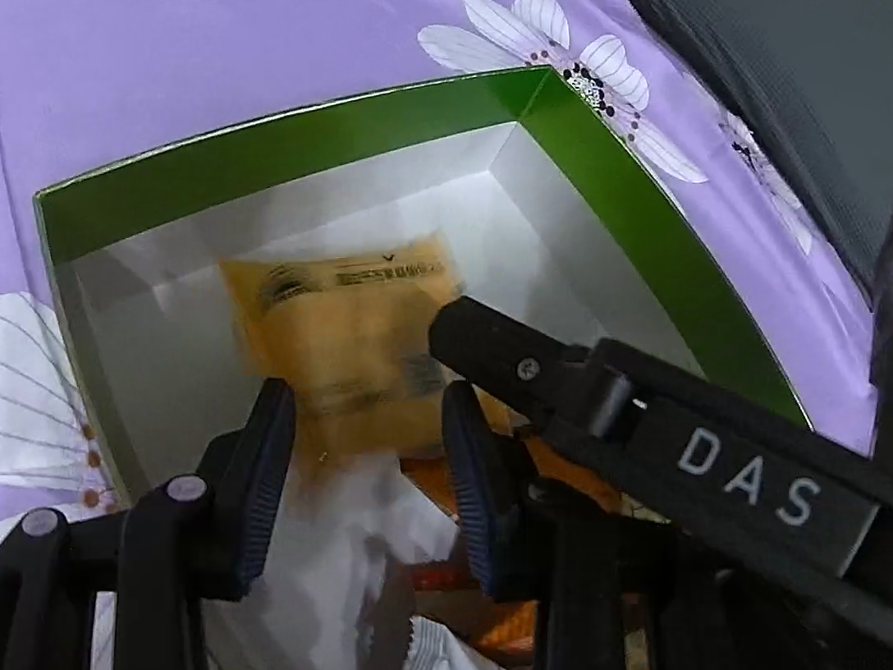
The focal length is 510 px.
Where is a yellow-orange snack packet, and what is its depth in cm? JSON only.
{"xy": [336, 326], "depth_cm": 15.3}
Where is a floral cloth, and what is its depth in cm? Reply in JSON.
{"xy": [121, 29], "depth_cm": 23.8}
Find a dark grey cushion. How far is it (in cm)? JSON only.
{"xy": [737, 22], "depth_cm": 43.3}
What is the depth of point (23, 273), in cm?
16.5
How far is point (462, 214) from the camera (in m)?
0.232
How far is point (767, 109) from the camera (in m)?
0.436
